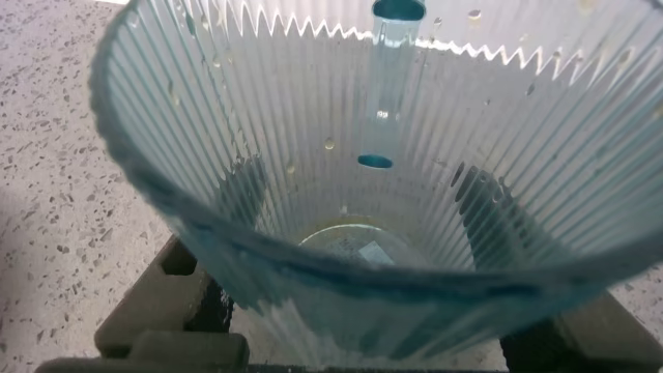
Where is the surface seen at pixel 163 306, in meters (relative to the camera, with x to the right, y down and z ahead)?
(-0.036, 0.025, 0.072)

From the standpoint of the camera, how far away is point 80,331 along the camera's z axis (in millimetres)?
130

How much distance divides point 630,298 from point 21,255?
26.9 centimetres

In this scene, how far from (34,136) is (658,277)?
0.315 m

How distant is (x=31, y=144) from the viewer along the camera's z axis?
0.558 feet

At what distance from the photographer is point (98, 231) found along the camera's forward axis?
150 mm

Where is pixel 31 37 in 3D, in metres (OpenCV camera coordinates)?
(-0.186, -0.095, 0.208)

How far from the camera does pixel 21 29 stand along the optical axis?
0.211 metres

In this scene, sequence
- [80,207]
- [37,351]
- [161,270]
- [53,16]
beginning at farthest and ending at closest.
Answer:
[53,16]
[80,207]
[37,351]
[161,270]

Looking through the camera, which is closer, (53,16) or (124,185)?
(124,185)

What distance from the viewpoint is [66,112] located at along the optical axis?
0.182m

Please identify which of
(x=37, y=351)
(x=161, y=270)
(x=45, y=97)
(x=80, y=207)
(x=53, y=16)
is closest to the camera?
(x=161, y=270)

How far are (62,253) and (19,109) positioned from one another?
96 mm

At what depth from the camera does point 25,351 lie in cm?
12.5

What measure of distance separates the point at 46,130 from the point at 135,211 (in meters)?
0.075

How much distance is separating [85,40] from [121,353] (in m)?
0.224

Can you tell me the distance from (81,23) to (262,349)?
0.775ft

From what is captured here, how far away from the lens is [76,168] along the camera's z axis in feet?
0.541

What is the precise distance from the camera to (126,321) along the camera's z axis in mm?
67

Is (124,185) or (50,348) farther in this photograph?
(124,185)

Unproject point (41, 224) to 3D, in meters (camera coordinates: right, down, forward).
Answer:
(-0.129, 0.015, 0.150)

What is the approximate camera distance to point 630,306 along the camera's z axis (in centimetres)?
14.9

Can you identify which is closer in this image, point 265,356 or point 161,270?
point 161,270
